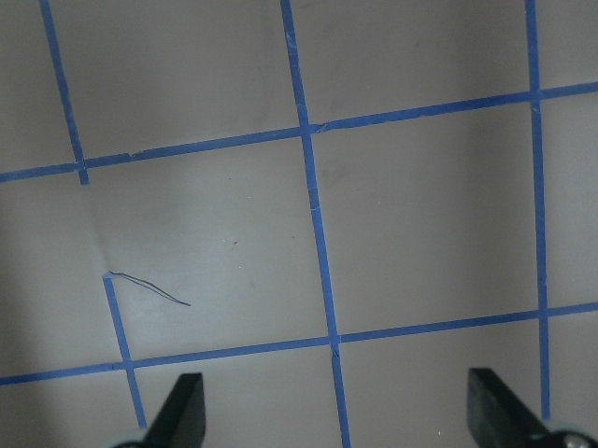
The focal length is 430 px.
The surface at (122, 148) sits 0.467 m from the camera.
The camera's distance to the surface at (405, 327) comes out to 0.499 m.
The surface at (127, 21) lies at a distance from the surface at (47, 360) of about 0.400 m.
The surface at (365, 369) lies at a distance from the surface at (122, 148) of about 0.370 m.
The actual distance between the surface at (396, 356) and the surface at (505, 46) is close to 0.353 m.
From the lens, the surface at (127, 21) is about 0.440 m away.
